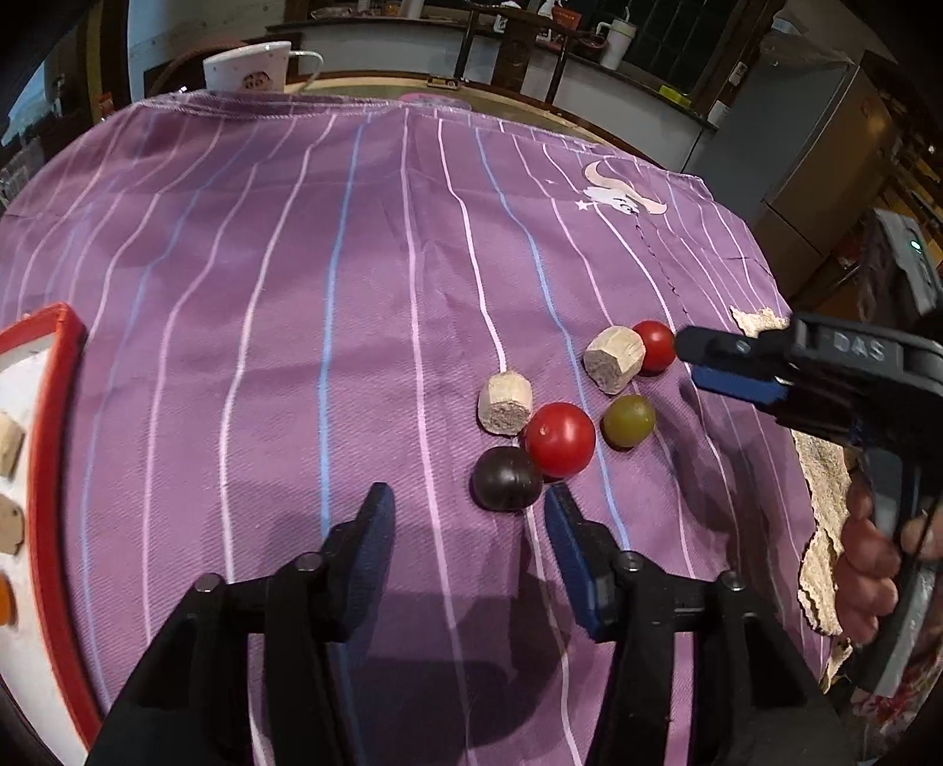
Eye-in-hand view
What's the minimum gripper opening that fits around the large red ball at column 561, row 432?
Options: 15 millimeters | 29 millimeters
29 millimeters
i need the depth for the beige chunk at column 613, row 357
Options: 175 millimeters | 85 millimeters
175 millimeters
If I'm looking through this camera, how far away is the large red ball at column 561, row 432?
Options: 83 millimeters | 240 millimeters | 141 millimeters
141 millimeters
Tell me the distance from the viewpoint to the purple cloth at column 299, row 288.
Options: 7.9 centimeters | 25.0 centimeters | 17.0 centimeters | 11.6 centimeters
17.0 centimeters
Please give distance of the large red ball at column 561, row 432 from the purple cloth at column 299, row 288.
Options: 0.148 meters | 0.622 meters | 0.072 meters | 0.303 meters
0.148 meters
